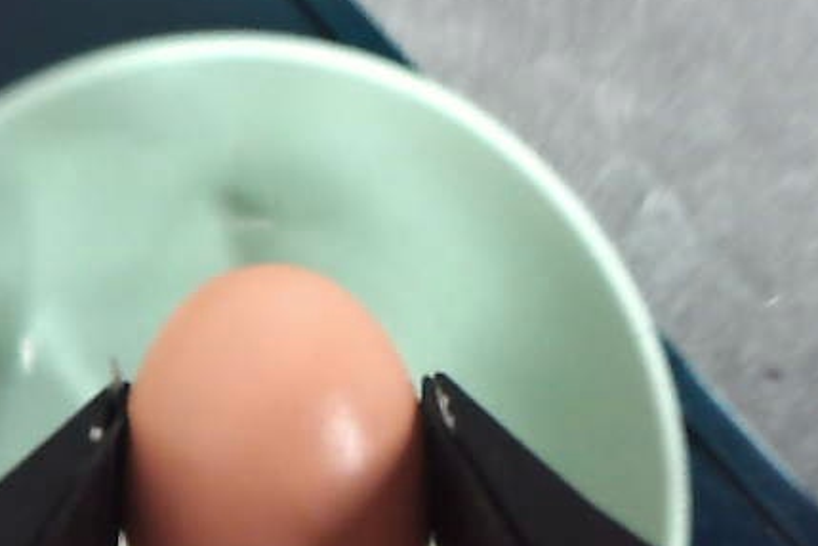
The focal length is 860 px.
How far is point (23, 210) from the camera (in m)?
0.15
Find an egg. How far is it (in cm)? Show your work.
Pixel: (279, 524)
Endpoints: (128, 461), (422, 461)
Span in the image = 422 - 128 = 294 px
Actual span: about 3.7 cm
Distance = focal length * actual span / span in the image = 860 * 3.7 / 294 = 10.8 cm
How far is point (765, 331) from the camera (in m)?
0.21
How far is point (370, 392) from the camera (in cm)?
10.8
